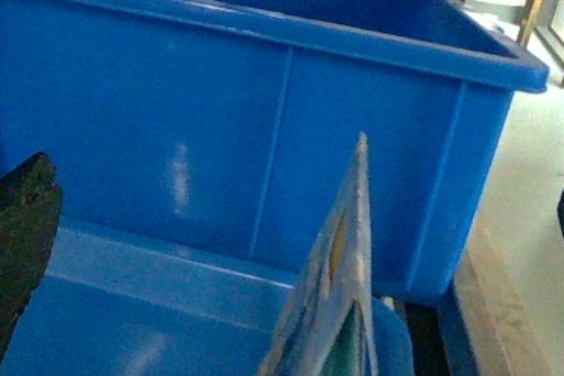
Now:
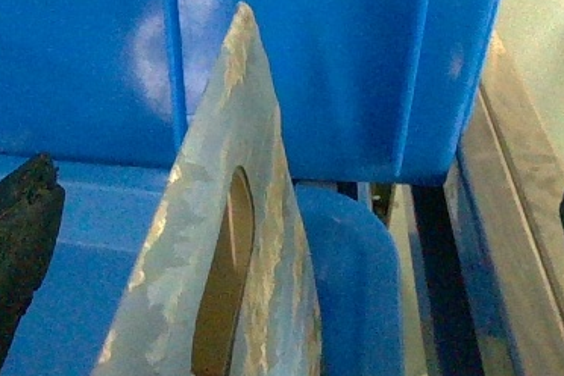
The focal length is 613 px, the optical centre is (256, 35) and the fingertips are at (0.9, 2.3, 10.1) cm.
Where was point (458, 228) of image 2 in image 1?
[449, 339]
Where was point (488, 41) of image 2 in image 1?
[477, 208]
